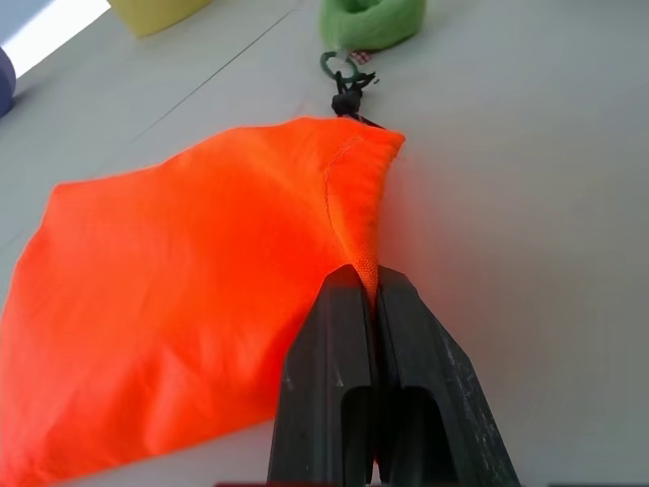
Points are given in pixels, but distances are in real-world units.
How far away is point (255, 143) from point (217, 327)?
0.07 meters

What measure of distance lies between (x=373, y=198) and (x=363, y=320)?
0.04 metres

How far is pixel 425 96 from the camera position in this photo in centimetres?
19.0

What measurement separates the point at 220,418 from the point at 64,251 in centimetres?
11.9

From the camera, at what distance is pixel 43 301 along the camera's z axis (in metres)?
0.17

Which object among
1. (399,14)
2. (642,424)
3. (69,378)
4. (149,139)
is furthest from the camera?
(149,139)

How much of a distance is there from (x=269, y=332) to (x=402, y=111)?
13.2 centimetres

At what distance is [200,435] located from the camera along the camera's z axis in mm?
119

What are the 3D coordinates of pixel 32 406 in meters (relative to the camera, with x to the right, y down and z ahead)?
(-0.104, 0.058, 0.142)

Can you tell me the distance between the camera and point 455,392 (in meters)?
0.06

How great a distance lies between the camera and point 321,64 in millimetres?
235

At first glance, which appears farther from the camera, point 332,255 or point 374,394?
point 332,255

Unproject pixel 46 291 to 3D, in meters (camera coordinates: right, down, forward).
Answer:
(-0.119, 0.020, 0.171)

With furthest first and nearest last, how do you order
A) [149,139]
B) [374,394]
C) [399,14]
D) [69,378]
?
[149,139] > [399,14] > [69,378] > [374,394]

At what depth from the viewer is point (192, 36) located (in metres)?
0.37

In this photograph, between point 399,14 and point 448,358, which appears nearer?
point 448,358

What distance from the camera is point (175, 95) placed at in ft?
1.01

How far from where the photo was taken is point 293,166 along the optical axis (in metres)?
0.13

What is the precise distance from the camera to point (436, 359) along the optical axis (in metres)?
0.07

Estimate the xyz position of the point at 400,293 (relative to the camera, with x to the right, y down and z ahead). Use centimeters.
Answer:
(1.5, 0.9, 7.8)

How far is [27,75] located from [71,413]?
1.888ft

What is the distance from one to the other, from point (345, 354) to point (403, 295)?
0.061 feet

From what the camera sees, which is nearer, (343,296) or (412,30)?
(343,296)
